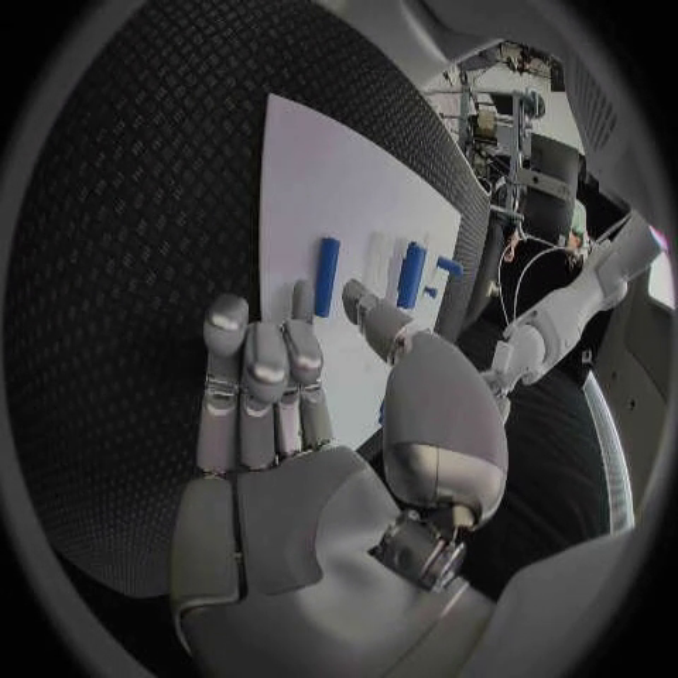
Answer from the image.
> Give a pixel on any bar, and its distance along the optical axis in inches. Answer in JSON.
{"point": [326, 276], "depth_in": 5.3}
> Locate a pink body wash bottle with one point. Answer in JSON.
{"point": null}
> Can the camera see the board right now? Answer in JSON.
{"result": true}
